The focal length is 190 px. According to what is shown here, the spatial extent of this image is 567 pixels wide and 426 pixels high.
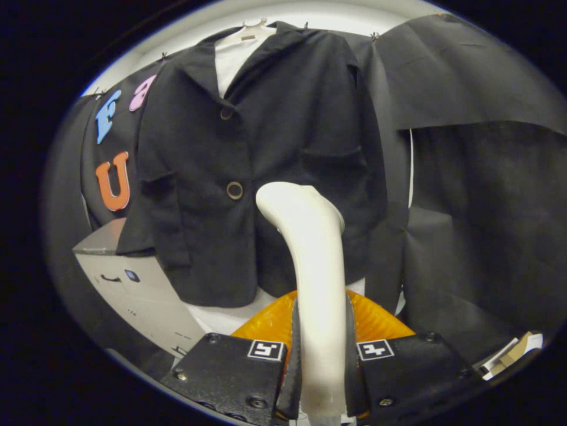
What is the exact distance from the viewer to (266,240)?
0.27 metres

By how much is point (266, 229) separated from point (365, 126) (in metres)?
0.25

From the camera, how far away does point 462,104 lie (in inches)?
10.40

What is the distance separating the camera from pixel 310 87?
223 millimetres

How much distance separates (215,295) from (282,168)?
23.6 centimetres

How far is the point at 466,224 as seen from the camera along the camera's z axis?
0.45 metres

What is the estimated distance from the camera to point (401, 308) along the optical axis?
2.688 feet

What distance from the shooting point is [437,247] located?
589 mm

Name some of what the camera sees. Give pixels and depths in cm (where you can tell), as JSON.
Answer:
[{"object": "white hanger form", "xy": [238, 53]}, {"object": "garment steamer", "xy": [311, 265]}, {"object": "grey cabinet", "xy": [136, 290]}, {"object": "dark blazer-style jacket", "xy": [249, 177], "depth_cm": 25.1}]

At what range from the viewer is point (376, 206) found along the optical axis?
1.014ft

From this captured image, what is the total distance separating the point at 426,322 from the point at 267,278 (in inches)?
37.35

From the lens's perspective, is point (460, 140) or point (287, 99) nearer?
point (287, 99)

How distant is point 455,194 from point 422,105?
0.41 metres

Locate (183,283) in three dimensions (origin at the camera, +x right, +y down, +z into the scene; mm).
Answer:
(-175, 129, 264)

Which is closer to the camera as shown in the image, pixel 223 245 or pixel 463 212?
pixel 223 245

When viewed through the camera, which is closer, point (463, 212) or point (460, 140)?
point (460, 140)

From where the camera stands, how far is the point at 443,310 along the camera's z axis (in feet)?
1.69

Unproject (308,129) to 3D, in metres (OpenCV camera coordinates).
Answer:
(0.029, -0.131, 0.238)
